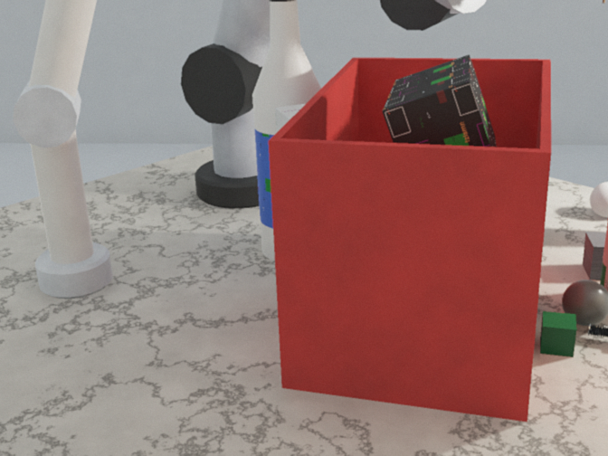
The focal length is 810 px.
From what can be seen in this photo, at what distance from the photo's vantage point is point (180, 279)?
888 millimetres

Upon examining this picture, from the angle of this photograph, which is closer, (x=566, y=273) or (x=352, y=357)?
(x=352, y=357)

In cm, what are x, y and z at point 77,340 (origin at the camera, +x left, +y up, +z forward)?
(21.9, -10.9, 77.4)

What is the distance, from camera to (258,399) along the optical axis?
678mm

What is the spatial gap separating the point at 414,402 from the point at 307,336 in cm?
10.2

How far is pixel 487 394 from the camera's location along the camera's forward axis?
2.101ft

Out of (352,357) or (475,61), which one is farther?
(475,61)

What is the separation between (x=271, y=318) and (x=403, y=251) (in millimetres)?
230

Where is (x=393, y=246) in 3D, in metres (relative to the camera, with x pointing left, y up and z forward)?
(-0.067, -0.014, 0.612)

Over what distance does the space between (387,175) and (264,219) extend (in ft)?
1.115

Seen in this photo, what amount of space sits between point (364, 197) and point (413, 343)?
12.6cm

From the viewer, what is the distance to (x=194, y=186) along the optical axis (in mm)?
1158

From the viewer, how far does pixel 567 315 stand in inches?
28.94

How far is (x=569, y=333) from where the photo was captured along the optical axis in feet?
2.345

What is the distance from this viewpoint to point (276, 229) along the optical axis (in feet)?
2.075

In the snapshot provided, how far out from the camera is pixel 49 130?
2.574 feet

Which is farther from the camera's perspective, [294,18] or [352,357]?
[294,18]
